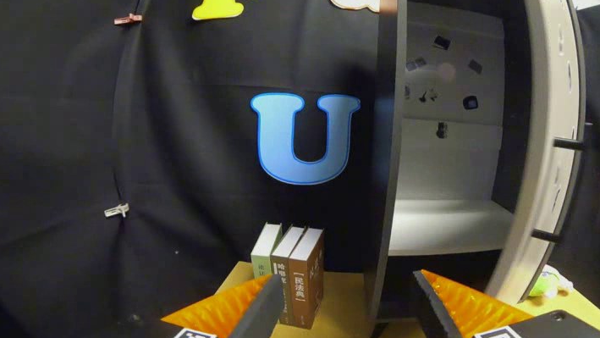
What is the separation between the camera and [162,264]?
0.851m

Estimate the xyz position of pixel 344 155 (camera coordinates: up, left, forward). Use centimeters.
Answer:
(4.6, -13.3, 81.4)

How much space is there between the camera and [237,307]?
0.372ft

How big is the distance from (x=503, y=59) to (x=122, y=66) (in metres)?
1.183

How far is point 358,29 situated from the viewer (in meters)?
0.744

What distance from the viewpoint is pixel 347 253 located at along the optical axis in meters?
0.880

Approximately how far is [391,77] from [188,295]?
1.081 m

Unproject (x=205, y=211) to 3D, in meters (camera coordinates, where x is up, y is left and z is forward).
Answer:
(-0.161, 0.318, 0.856)

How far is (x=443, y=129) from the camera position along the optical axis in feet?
2.092

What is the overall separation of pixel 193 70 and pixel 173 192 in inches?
17.47

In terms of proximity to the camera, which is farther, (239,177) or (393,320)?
(239,177)

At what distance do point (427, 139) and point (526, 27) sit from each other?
459 mm

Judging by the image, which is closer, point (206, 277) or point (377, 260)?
point (377, 260)

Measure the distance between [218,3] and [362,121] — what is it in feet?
2.174

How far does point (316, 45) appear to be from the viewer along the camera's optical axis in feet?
2.492

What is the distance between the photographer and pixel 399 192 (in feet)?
2.274

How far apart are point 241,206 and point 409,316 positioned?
0.607m

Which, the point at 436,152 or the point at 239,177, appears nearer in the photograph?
the point at 436,152

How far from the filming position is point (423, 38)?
601 mm

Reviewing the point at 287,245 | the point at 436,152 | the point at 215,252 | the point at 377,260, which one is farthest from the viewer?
the point at 215,252

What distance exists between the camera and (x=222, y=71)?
76.4 cm

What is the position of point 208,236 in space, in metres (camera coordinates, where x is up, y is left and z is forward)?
(-0.268, 0.324, 0.884)

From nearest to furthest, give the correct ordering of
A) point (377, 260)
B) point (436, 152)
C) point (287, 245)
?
point (377, 260) → point (287, 245) → point (436, 152)
